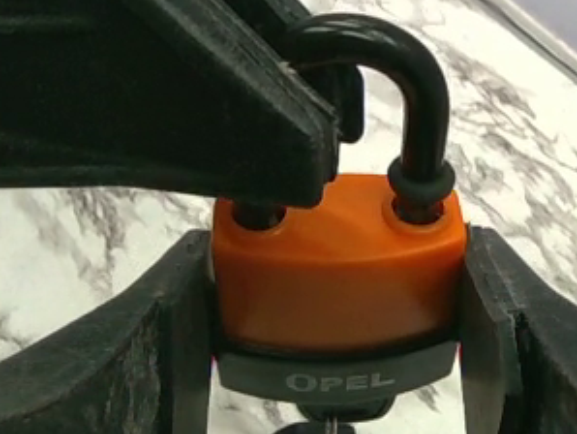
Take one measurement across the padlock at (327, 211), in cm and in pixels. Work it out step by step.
True size ~ 4.1 cm
Endpoints: (215, 211), (459, 211)
Size in the image = 459 - 215 = 244 px
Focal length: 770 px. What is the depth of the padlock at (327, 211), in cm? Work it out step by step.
Depth = focal length * true size / size in the image = 770 * 4.1 / 244 = 12.9 cm
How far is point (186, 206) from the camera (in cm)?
47.8
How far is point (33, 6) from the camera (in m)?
0.093
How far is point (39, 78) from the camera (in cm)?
9.9
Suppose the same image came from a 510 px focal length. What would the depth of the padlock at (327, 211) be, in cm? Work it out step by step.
Depth = focal length * true size / size in the image = 510 * 4.1 / 244 = 8.6 cm
